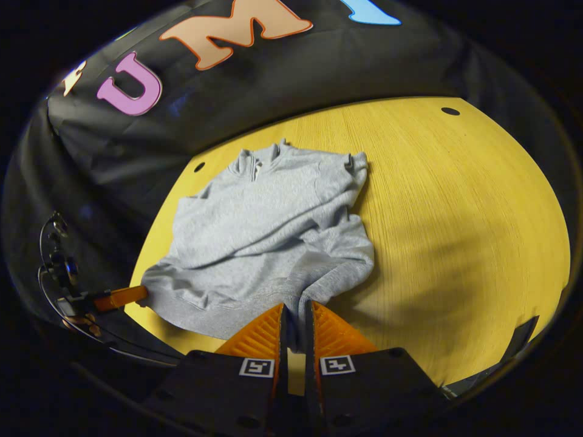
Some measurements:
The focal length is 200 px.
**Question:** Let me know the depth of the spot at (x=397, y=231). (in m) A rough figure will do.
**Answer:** 0.24 meters

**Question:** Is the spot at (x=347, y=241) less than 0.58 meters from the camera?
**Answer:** yes

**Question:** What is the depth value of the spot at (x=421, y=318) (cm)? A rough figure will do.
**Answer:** 16 centimeters

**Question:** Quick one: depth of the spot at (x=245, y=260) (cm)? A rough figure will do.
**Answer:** 30 centimeters

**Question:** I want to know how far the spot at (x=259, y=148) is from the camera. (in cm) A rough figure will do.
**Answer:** 52 centimeters

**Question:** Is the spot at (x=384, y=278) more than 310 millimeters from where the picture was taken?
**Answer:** no

